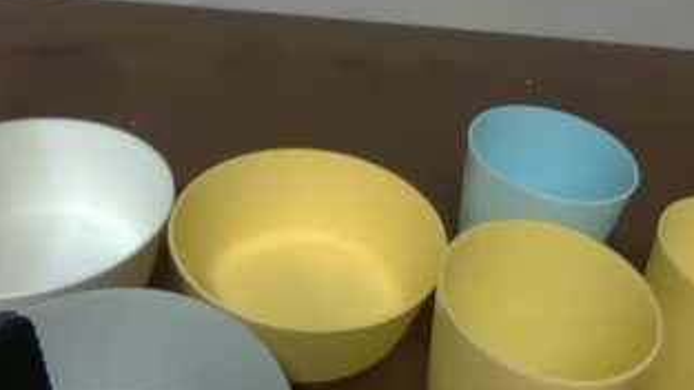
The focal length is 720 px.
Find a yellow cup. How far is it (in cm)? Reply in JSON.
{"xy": [548, 324], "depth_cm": 28.3}
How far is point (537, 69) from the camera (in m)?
0.589
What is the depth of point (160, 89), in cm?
47.8
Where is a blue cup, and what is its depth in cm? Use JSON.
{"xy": [553, 169], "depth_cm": 35.3}
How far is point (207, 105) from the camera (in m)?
0.470
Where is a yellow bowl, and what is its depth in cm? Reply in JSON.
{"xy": [307, 235], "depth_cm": 36.7}
